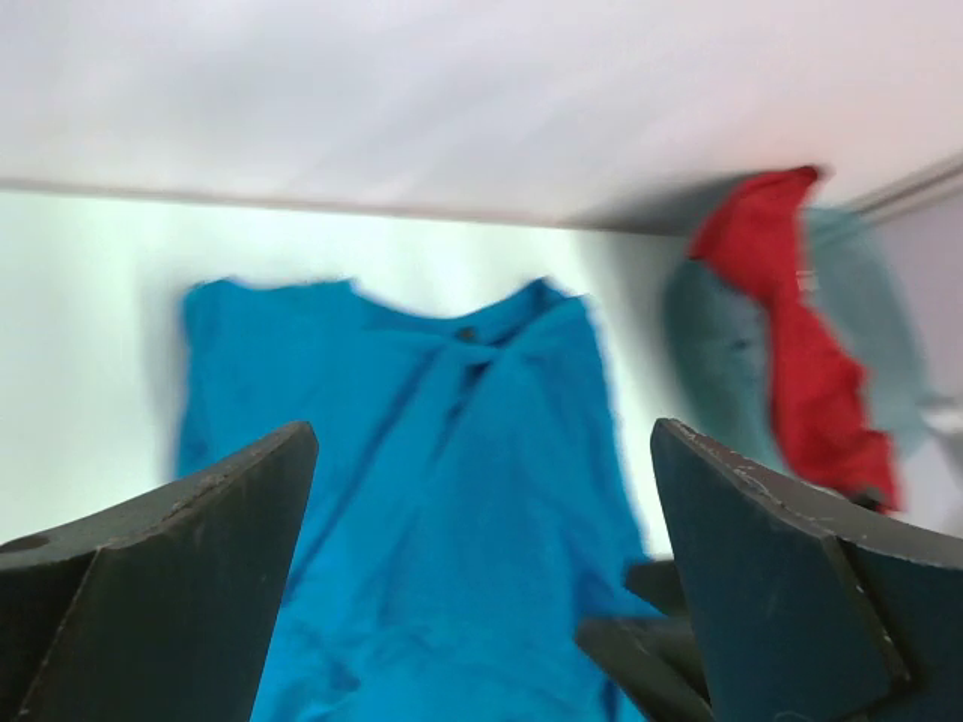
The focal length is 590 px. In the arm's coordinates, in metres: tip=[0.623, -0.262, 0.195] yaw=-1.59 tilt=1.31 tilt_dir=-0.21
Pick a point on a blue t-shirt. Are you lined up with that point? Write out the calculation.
Blue t-shirt: at (437, 497)
Where the gripper would land, going straight down: (278, 508)
Gap right in the picture ≈ 0.090 m
Gap up in the picture ≈ 0.014 m
Picture right, in the arm's axes = (cos(yaw), sin(yaw)) = (cos(-1.59), sin(-1.59)) = (-0.019, -1.000)
Picture up, in the arm's axes = (-sin(yaw), cos(yaw)) = (1.000, -0.019)
Move = gap right · picture right + gap up · picture up = 0.090 · (-0.019, -1.000) + 0.014 · (1.000, -0.019) = (0.012, -0.090) m
New position = tip + move = (0.623, -0.262) + (0.012, -0.090) = (0.635, -0.352) m
Length of the move = √(0.012² + (-0.090)²) = 0.091 m
Lined up (within 0.02 m)? 0.091 ≥ 0.02, so no
